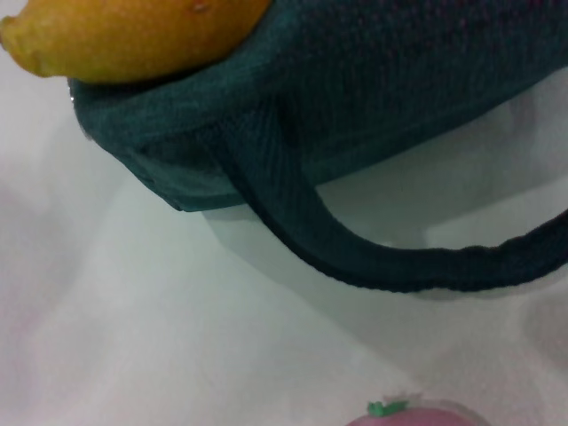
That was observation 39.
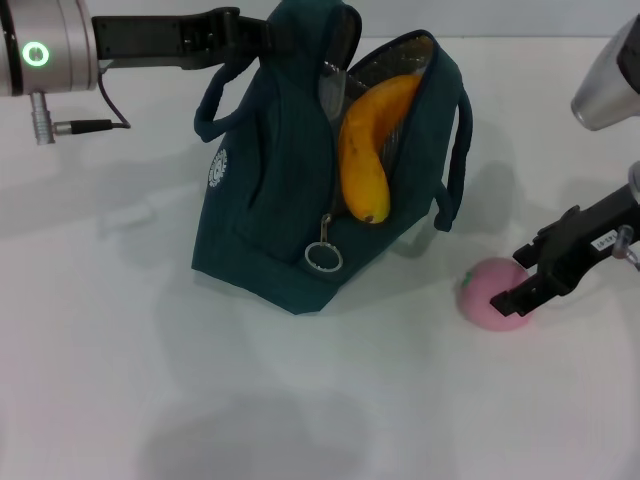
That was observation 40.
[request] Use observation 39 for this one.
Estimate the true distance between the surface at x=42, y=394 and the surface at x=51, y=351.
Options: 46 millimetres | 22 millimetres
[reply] 22 millimetres
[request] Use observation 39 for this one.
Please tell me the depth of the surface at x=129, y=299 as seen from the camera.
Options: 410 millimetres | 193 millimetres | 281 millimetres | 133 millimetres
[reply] 281 millimetres
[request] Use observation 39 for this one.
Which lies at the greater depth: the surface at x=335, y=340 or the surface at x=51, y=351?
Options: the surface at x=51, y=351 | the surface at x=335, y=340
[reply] the surface at x=51, y=351
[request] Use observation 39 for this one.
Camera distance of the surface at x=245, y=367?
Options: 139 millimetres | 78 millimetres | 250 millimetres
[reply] 250 millimetres
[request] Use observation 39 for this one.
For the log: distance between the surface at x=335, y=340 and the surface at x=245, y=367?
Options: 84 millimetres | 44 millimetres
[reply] 44 millimetres
